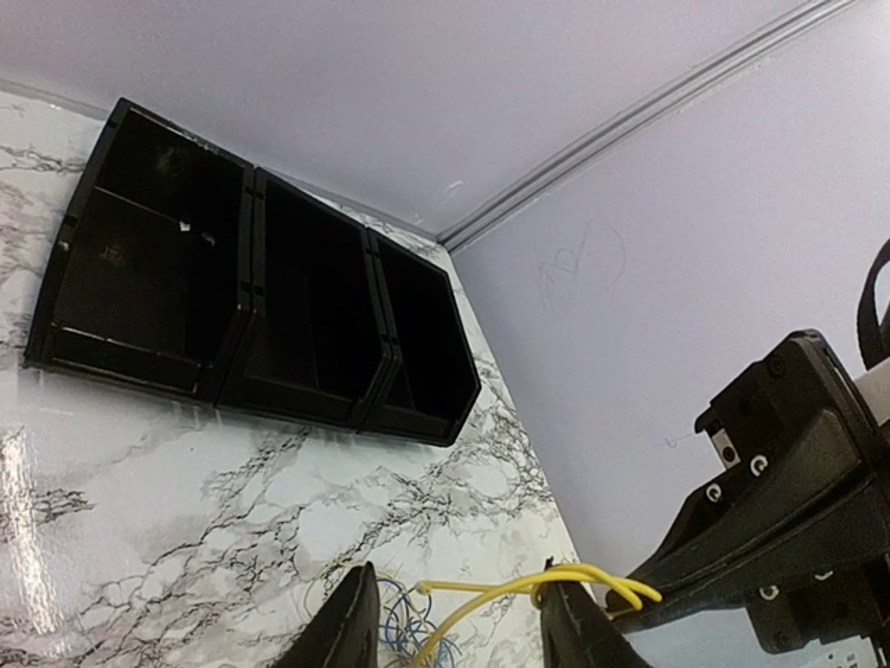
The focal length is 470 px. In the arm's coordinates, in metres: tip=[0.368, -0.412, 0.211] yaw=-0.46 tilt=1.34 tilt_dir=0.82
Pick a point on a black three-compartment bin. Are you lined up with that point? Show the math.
Black three-compartment bin: pixel (202, 281)
Going straight down, the gripper lands at: (162, 618)
Gap right in the image ~ -0.056 m, ignoring height (the point only appears right of the landing spot because of the viewpoint)
Gap up in the image ~ 0.204 m
Image right, in the arm's axes = (cos(yaw), sin(yaw)) = (cos(-0.46), sin(-0.46)) = (0.896, -0.444)
Image up, in the arm's axes = (-sin(yaw), cos(yaw)) = (0.444, 0.896)
Move = gap right * image right + gap up * image up = -0.056 * (0.896, -0.444) + 0.204 * (0.444, 0.896) = (0.040, 0.208) m
Goal = tip + move = (0.368, -0.412) + (0.040, 0.208) = (0.408, -0.204) m
Length of the move = sqrt(0.040**2 + 0.208**2) = 0.212 m
Lined up (within 0.02 m)? 0.212 >= 0.02, so no
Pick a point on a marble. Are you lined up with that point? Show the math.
Marble: pixel (168, 528)
Going straight down, the gripper lands at: (162, 618)
Gap right in the image ~ -0.009 m
Gap up in the image ~ 0.051 m
Image right, in the arm's axes = (cos(yaw), sin(yaw)) = (cos(-0.46), sin(-0.46)) = (0.896, -0.444)
Image up, in the arm's axes = (-sin(yaw), cos(yaw)) = (0.444, 0.896)
Move = gap right * image right + gap up * image up = -0.009 * (0.896, -0.444) + 0.051 * (0.444, 0.896) = (0.015, 0.050) m
Goal = tip + move = (0.368, -0.412) + (0.015, 0.050) = (0.383, -0.362) m
Length of the move = sqrt(0.015**2 + 0.050**2) = 0.052 m
Lined up (within 0.02 m)? 0.052 >= 0.02, so no
